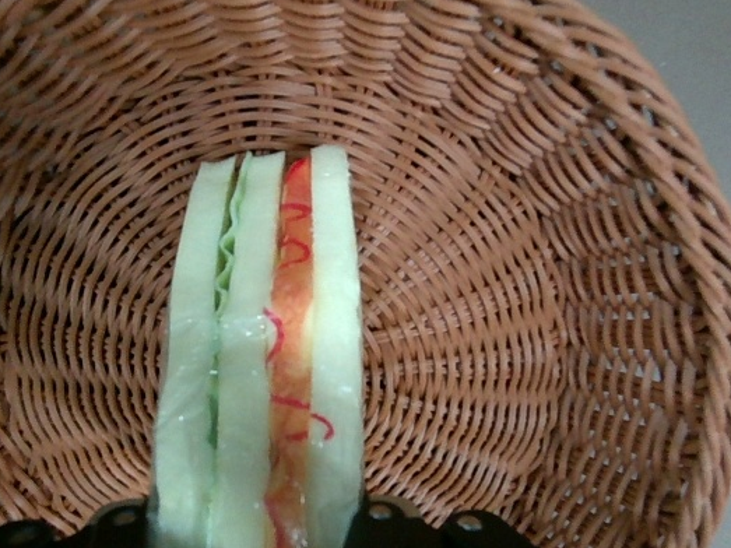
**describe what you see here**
a gripper holds a wrapped, pale green layered sandwich with an orange and red filling over a round brown wicker basket.

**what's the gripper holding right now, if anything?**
it's holding what looks like a toy sandwich in clear wrap.

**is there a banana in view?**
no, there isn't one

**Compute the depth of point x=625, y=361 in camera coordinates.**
194 millimeters

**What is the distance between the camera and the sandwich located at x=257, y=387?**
131 millimeters

